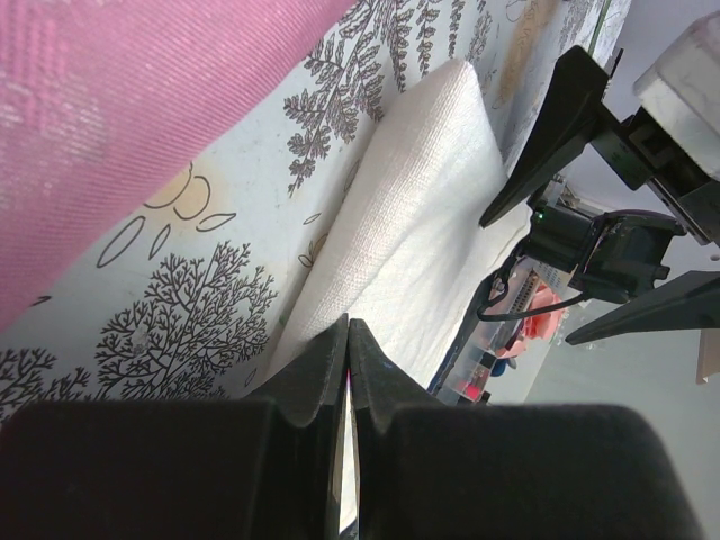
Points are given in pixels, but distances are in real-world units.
The estimated distance from the spot at pixel (246, 155) to the spot at pixel (705, 401) is 3.170 meters.
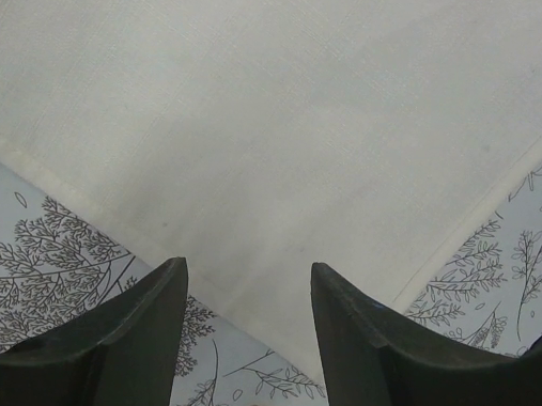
The estimated distance from the spot at pixel (140, 396) to the spot at pixel (329, 375) is 0.049 meters.
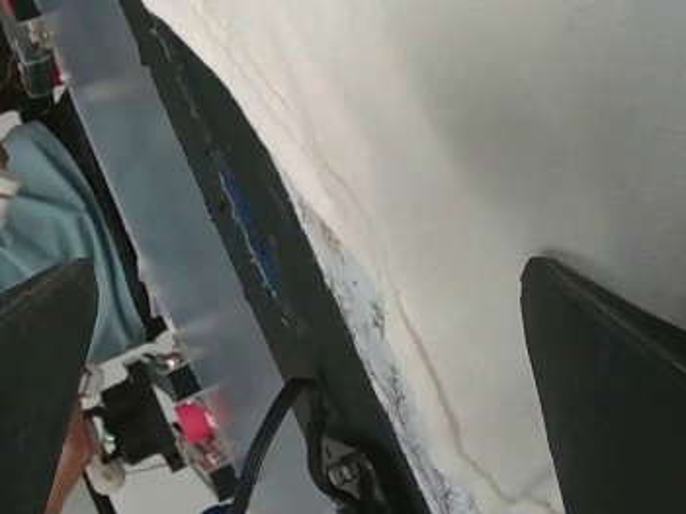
The estimated distance from the spot at pixel (6, 251) to the spot at pixel (352, 460) is 0.828 meters.
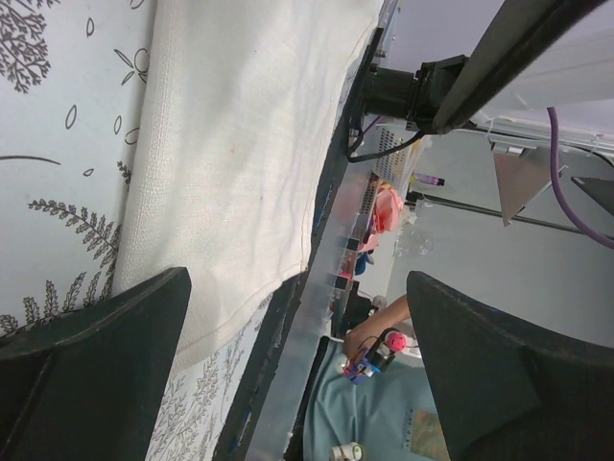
The estimated distance from the spot at pixel (68, 220) to the spot at pixel (69, 134) is 0.021 meters.
